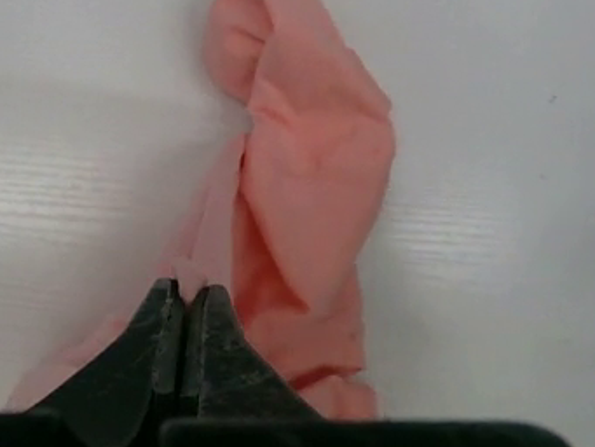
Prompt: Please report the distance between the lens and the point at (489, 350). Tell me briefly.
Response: 44.6 cm, roughly.

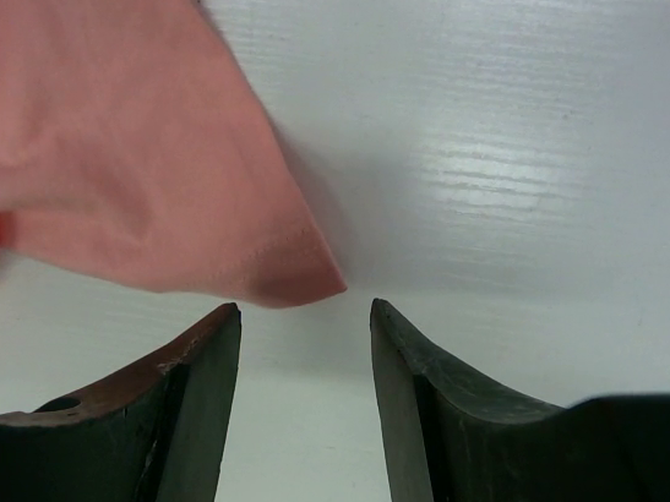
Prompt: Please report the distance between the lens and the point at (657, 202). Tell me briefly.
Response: 16.2 cm, roughly.

